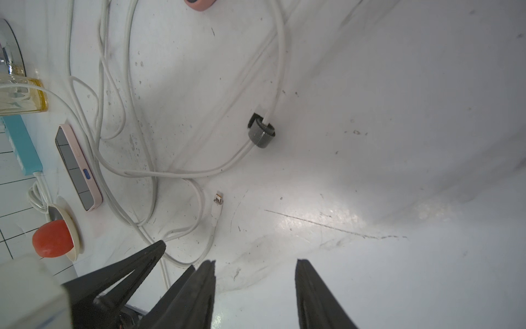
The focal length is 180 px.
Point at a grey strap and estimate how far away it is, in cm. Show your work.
Location: (260, 132)
Edges: (251, 140), (264, 124)
Apparent size = √((264 - 251)² + (140 - 124)²) = 21 px
Actual size ≈ 1.5 cm
Distance = focal length · actual size / apparent size = 180 · 1.5 / 21 = 12.9 cm
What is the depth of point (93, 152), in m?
0.315
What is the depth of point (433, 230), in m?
0.108
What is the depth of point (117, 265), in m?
0.151
